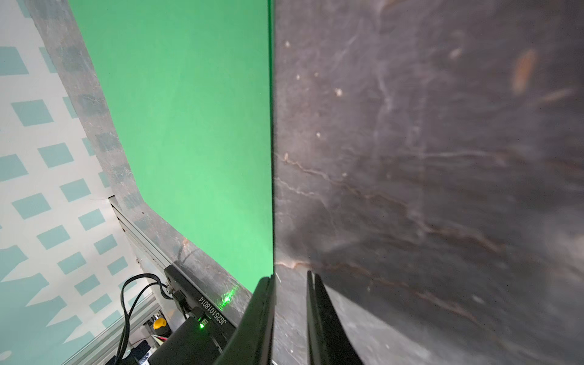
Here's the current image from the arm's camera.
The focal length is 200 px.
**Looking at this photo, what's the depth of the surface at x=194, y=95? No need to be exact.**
The camera is 10 cm from the surface at x=194, y=95.

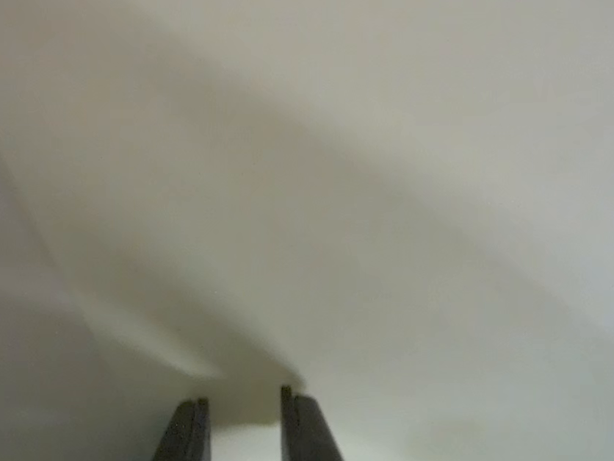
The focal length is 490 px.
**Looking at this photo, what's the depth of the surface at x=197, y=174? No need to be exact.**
The camera is 9 cm from the surface at x=197, y=174.

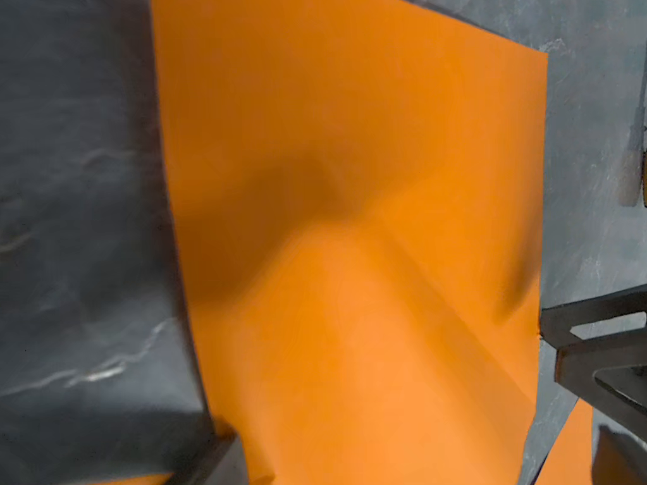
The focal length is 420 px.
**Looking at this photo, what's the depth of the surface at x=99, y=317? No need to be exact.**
The camera is 9 cm from the surface at x=99, y=317.

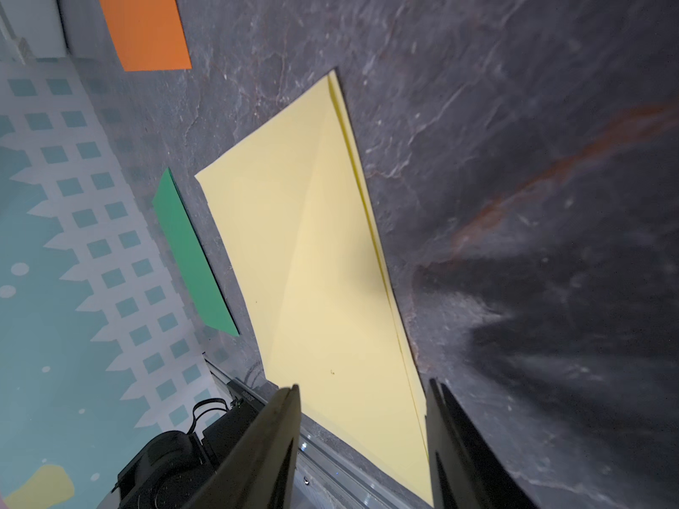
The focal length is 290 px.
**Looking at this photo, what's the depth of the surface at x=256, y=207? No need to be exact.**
The camera is 18 cm from the surface at x=256, y=207.

